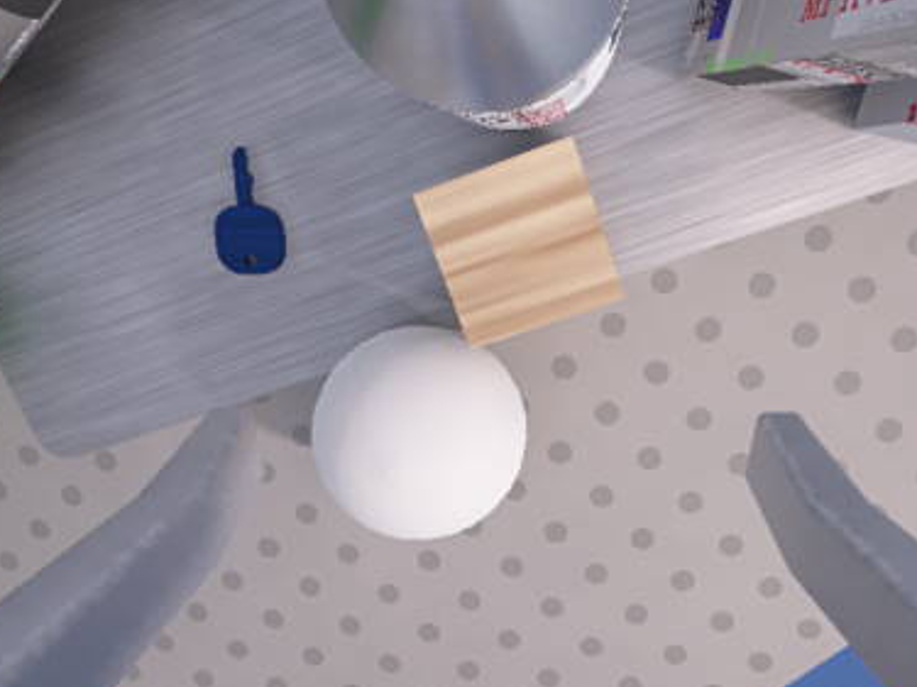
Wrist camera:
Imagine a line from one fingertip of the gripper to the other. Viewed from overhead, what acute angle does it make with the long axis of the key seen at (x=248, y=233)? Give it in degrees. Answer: 89
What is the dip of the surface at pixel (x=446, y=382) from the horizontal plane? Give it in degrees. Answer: 52
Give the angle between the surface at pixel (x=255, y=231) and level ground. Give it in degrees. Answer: 0
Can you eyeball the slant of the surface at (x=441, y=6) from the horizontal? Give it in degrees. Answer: 54
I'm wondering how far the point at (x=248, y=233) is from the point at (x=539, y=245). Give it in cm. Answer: 11
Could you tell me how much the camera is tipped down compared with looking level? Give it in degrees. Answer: 73
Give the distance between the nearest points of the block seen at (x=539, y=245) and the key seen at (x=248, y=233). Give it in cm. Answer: 6
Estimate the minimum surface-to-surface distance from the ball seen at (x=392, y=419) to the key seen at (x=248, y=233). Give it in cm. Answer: 5
